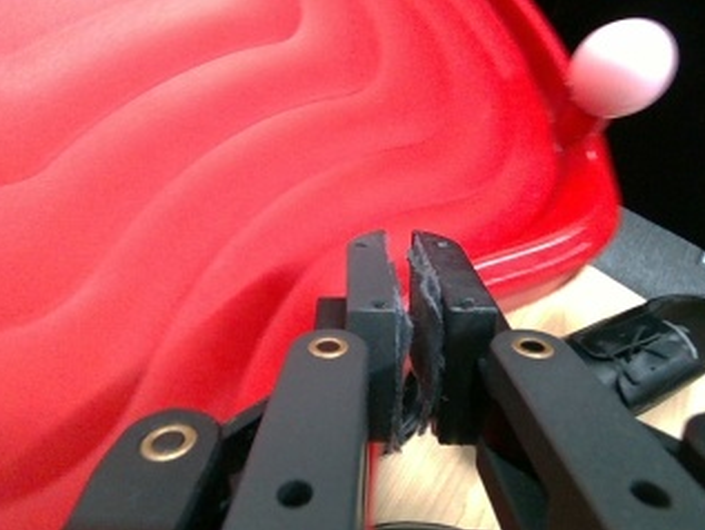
Measured from the camera, the spot at pixel [681, 223] is 52.1in away.
The z-distance from the camera to the spot at pixel [570, 174] is 6.8in.
The spot at pixel [448, 56] is farther from the camera than the spot at pixel [147, 154] by 2.0in.
The z-distance from the camera to the spot at pixel [245, 70] is 5.0in.
Of the spot at pixel [477, 205] and the spot at pixel [530, 92], the one in front from the camera's view is the spot at pixel [477, 205].
In the real scene, the spot at pixel [570, 174] and the spot at pixel [530, 92] are separated by 1.4in, point to point.
